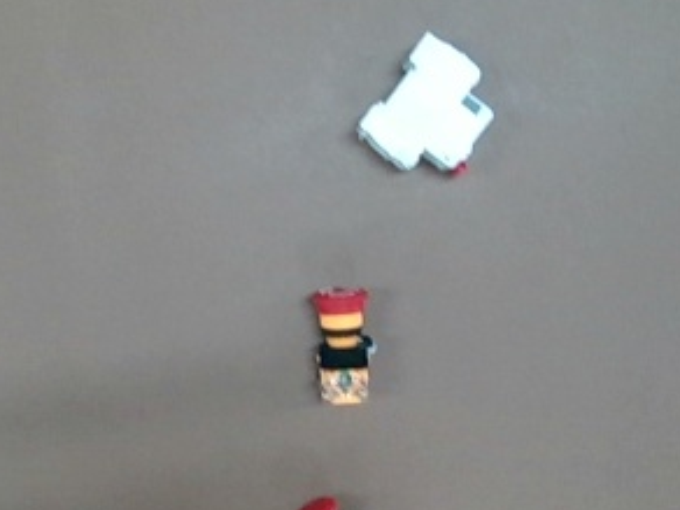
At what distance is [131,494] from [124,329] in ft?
0.401

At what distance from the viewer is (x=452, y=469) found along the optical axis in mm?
650

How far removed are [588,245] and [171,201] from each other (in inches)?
11.48

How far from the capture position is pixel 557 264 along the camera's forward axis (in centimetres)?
64.9

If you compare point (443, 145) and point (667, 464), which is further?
point (667, 464)

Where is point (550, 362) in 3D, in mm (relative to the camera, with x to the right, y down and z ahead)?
(148, 77, 651)

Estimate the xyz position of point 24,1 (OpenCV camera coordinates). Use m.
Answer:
(-0.216, -0.173, 0.619)

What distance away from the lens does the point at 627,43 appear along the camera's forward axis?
2.121 ft

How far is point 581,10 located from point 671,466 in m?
0.326

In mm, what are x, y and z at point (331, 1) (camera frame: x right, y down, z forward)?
(-7, -169, 632)

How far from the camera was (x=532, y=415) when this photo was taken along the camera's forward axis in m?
0.652

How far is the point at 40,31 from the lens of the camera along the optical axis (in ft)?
2.036

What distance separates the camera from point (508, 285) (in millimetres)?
647

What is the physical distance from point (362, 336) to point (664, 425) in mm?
230

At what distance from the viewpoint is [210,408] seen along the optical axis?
0.637 m

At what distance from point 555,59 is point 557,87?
0.019m

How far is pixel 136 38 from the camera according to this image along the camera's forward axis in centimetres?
62.5

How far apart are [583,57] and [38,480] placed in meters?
0.485

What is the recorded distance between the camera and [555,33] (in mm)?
643
